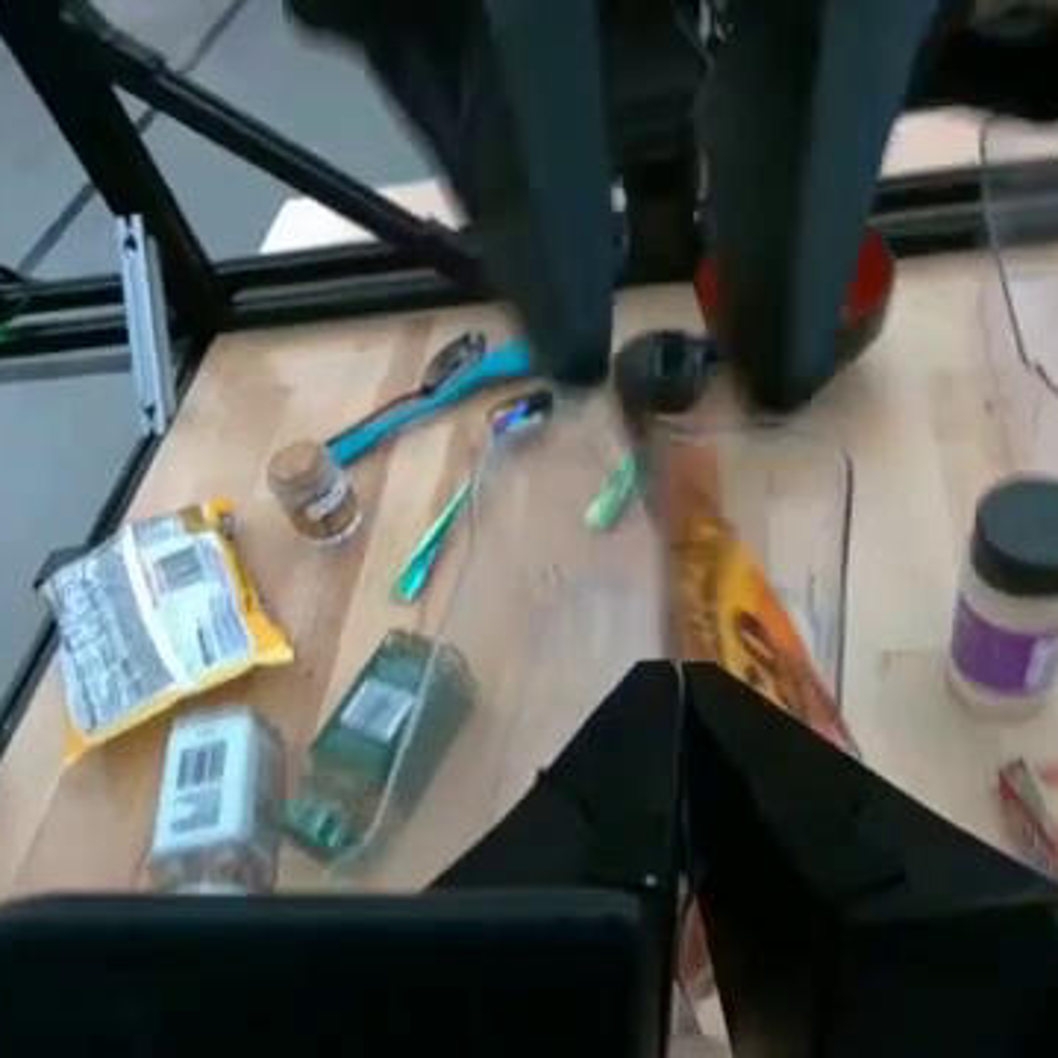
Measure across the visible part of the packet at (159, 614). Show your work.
Real span ~ 10.6 cm
Edge pixels: (59, 660), (244, 576)
Span in pixels = sqrt((244 - 59)**2 + (660 - 576)**2) = 203 px
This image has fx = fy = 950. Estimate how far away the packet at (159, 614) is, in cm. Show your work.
Distance from the camera = focal length * real span / span in pixels = 950 * 10.6 / 203 = 49.6 cm
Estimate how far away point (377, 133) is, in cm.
274.4
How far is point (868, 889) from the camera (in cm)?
5.8
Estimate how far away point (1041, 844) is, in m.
0.36
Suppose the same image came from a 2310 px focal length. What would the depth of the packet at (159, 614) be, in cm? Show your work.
Distance from the camera = focal length * real span / span in pixels = 2310 * 10.6 / 203 = 120.6 cm
